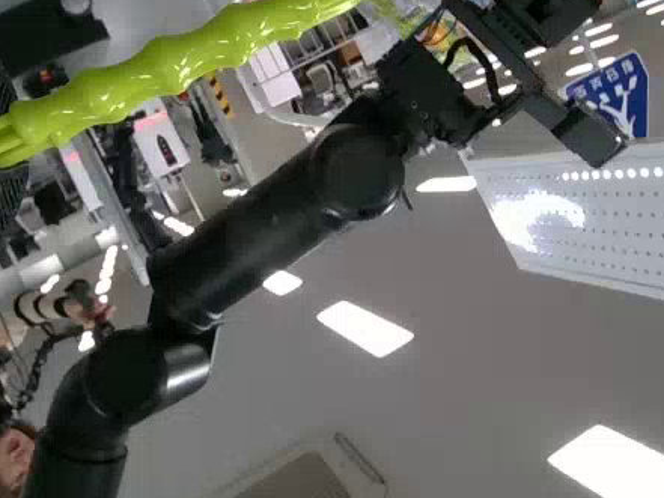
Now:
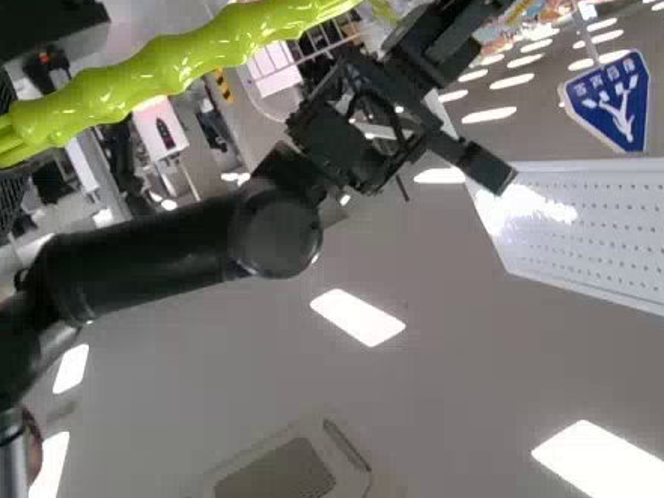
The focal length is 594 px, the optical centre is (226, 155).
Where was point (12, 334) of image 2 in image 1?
moved
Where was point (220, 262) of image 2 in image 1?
moved
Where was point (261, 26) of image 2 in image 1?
moved
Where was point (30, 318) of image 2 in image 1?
moved
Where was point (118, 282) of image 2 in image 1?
moved
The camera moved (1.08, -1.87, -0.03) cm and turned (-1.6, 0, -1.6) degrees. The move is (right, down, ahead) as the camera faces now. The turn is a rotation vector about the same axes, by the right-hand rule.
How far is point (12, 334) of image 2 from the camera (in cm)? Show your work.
Same point in image 1: it moved, so can't triangulate
Estimated depth ≈ 46.4 cm
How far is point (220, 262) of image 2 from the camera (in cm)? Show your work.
Same point in image 1: it moved, so can't triangulate
Estimated depth ≈ 47.1 cm
